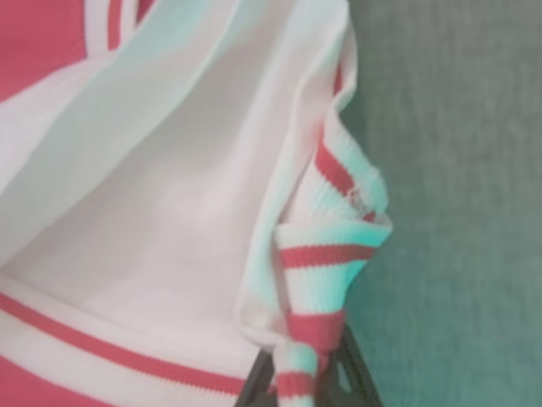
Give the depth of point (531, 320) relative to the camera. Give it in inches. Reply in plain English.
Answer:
The distance between the lens and point (531, 320) is 4.3 inches.
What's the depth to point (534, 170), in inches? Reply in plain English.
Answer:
From the viewpoint of this photo, point (534, 170) is 4.5 inches away.
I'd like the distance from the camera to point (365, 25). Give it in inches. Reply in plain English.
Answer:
The distance between the camera and point (365, 25) comes out to 5.1 inches.
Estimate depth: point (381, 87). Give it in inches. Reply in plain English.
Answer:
Measured from the camera, point (381, 87) is 5.0 inches away.
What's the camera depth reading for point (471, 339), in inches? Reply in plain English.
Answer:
Point (471, 339) sits 4.4 inches from the camera.
